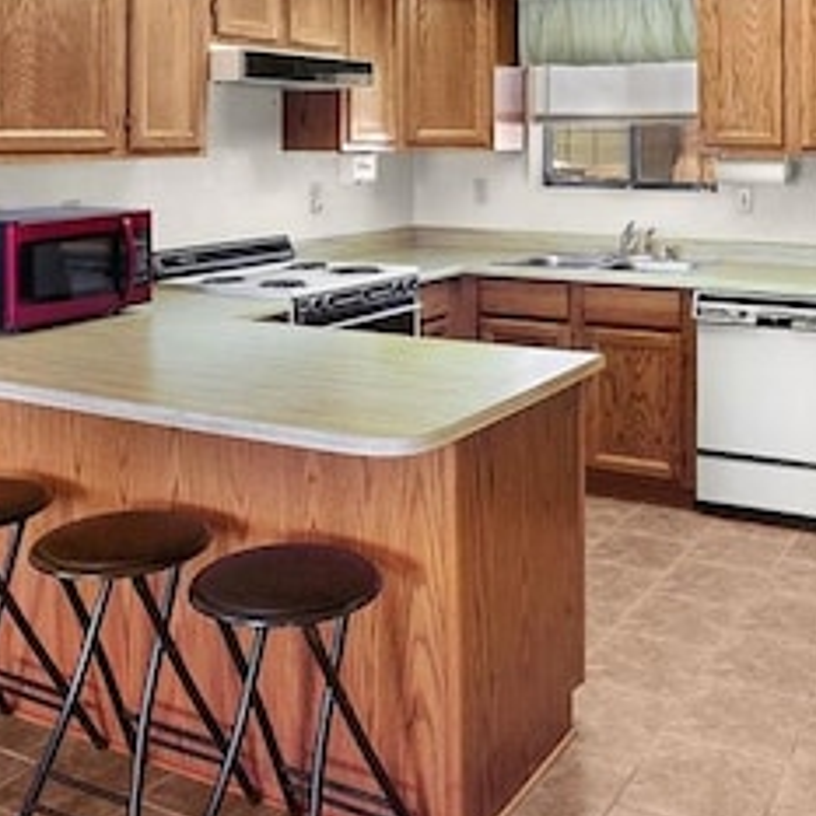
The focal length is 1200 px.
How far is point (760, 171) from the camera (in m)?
5.121
